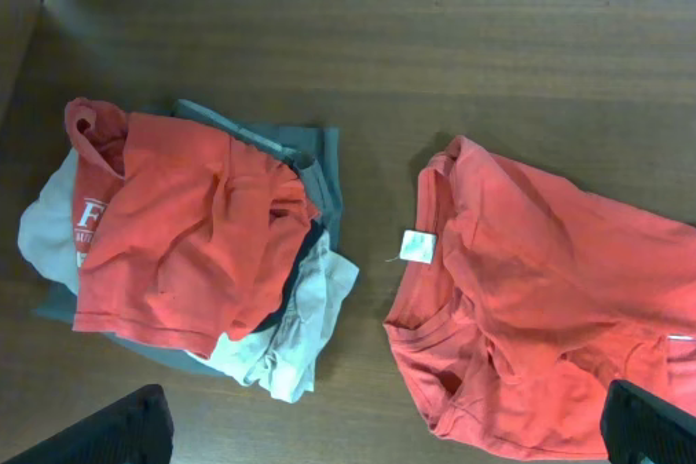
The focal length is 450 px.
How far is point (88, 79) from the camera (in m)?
0.595
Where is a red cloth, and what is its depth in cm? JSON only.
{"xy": [568, 277], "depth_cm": 44.9}
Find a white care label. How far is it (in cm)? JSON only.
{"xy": [418, 241], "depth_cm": 49.5}
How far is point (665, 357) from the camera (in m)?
0.438
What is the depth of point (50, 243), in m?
0.441
